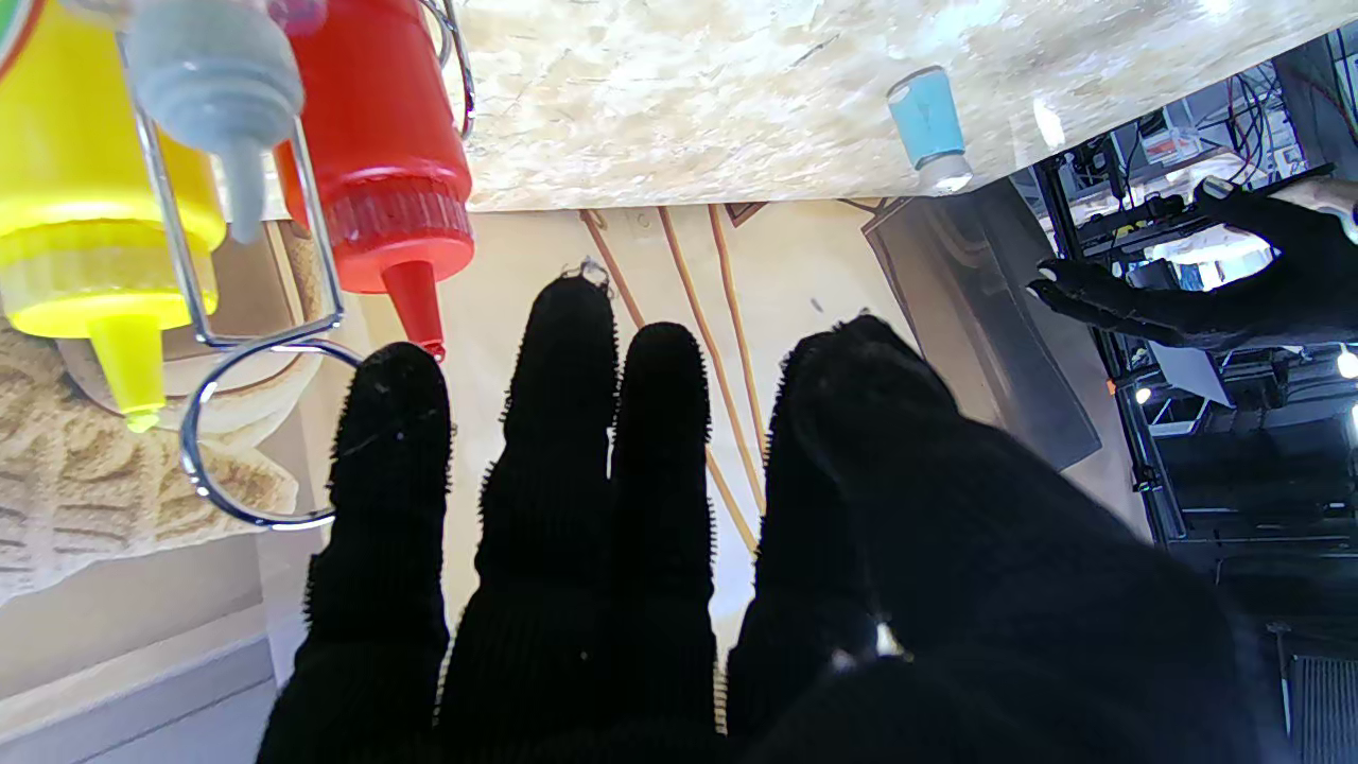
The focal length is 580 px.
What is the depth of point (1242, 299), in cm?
35.9
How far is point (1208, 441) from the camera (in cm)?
346.7
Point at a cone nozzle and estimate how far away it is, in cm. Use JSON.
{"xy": [382, 159], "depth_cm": 13.6}
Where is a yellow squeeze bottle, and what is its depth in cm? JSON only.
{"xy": [96, 179], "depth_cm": 11.4}
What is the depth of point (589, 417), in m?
0.088
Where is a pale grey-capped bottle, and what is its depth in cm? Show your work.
Location: (218, 84)
Edge pixels: (169, 135), (291, 48)
Size in the image = √((291 − 169)² + (135 − 48)²) = 150 px
Physical size ≈ 2.1 cm
Depth = focal length × physical size / size in the image = 580 × 2.1 / 150 = 8.1 cm
